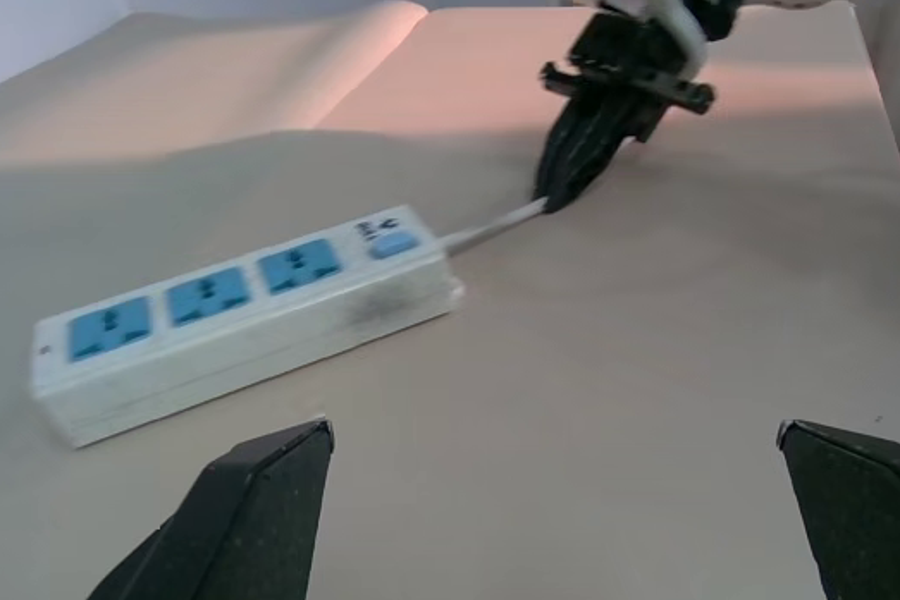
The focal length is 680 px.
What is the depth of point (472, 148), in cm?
44.9
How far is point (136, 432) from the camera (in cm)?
28.7
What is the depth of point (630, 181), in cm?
39.6
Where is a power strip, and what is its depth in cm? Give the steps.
Position in the image: (133, 358)
Edges: (34, 393), (444, 248)
Span in pixels = √((444 - 34)² + (393 - 248)²) = 435 px
Actual span ≈ 17.7 cm
Depth = focal length × actual span / span in pixels = 680 × 17.7 / 435 = 27.7 cm
